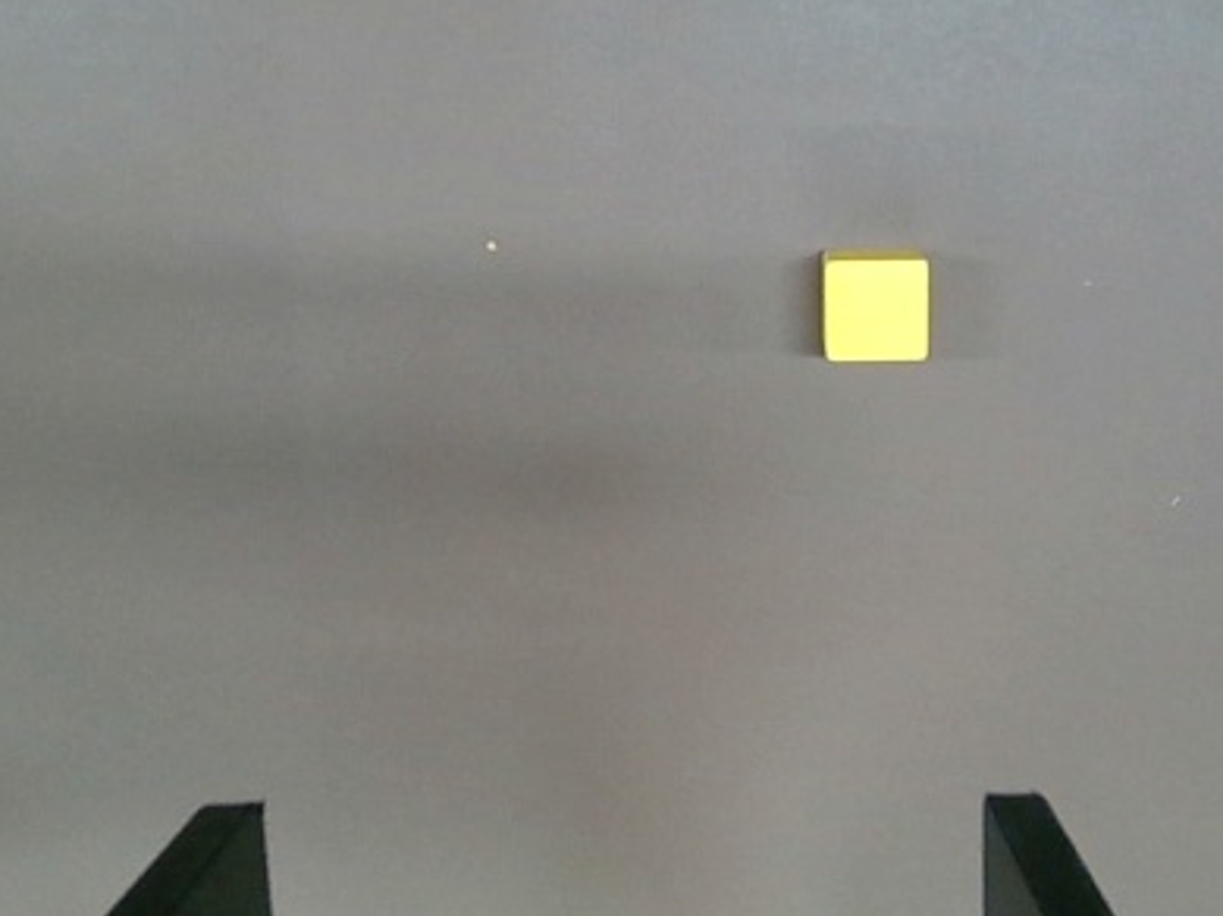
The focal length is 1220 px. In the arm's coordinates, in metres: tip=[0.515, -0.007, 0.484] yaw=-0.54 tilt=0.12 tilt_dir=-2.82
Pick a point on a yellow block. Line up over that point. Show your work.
Yellow block: pixel (876, 293)
Where the gripper would land: (748, 301)
Error right in the picture: about 0.064 m
Error up in the picture: about 0.010 m
Picture right, in the arm's axes = (cos(yaw), sin(yaw)) = (cos(-0.54), sin(-0.54)) = (0.858, -0.514)
Picture up, in the arm's axes = (-sin(yaw), cos(yaw)) = (0.514, 0.858)
Move = error right * picture right + error up * picture up = 0.064 * (0.858, -0.514) + 0.010 * (0.514, 0.858) = (0.060, -0.024) m
Goal = tip + move = (0.515, -0.007) + (0.060, -0.024) = (0.575, -0.031) m
Distance to move = sqrt(0.060^2 + (-0.024)^2) = 0.065 m
Lined up to begin with (within 0.02 m)? 0.065 >= 0.02, so no
